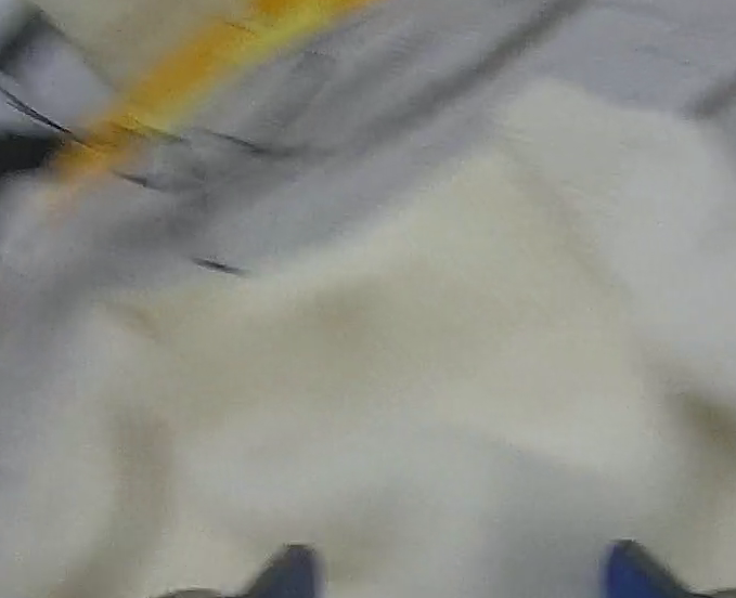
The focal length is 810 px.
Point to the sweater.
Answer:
(448,373)

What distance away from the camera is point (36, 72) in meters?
1.276

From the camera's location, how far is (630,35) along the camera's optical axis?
44.1cm

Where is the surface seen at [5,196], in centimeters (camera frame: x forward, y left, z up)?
(121.6, 59.6, 17.6)

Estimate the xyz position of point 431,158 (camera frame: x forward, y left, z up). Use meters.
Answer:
(0.514, -0.040, 0.091)

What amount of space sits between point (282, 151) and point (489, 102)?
220mm

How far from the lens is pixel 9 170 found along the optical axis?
49.69 inches

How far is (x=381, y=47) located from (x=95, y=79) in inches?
31.81

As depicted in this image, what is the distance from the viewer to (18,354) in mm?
775

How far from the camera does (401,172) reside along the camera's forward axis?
526mm

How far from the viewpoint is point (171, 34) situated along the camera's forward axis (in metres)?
1.136

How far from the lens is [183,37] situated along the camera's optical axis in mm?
1138

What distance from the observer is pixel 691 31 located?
15.60 inches
